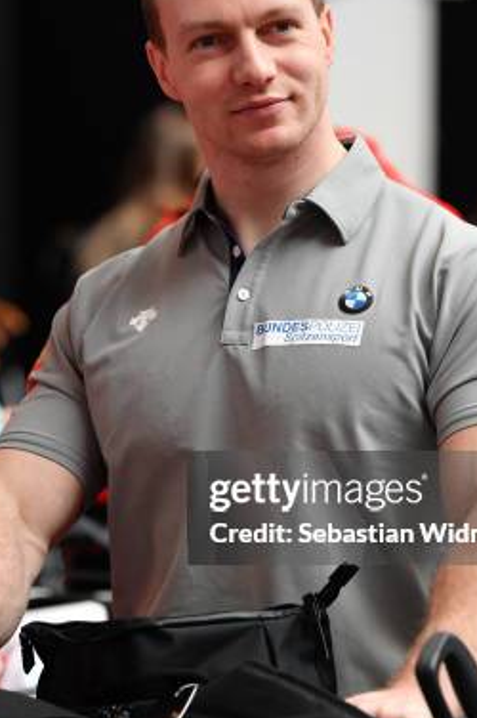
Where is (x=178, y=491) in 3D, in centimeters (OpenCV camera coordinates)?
(-6, 13, 318)

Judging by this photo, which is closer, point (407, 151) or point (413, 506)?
point (413, 506)

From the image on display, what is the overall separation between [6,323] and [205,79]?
5.21m

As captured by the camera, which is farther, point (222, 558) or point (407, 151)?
point (407, 151)

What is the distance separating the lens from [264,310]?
318 centimetres

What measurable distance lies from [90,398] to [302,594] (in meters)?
0.36

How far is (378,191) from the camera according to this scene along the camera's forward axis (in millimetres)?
3273

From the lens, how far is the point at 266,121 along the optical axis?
3134 millimetres

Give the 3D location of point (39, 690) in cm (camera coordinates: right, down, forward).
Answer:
(-18, 30, 292)

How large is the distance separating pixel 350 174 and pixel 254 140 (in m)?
0.15

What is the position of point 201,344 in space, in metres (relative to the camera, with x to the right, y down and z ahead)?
(-0.04, -0.01, 3.23)

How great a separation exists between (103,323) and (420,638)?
2.30 ft

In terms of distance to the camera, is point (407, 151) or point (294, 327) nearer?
point (294, 327)

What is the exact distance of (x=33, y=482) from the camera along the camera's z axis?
10.9 feet

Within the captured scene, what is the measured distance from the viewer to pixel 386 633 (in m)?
3.12

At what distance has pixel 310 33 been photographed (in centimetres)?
313

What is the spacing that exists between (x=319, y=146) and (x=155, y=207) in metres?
5.52

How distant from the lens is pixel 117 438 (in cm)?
326

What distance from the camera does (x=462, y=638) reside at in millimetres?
2755

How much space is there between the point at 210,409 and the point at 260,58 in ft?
1.14

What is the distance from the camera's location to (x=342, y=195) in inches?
127
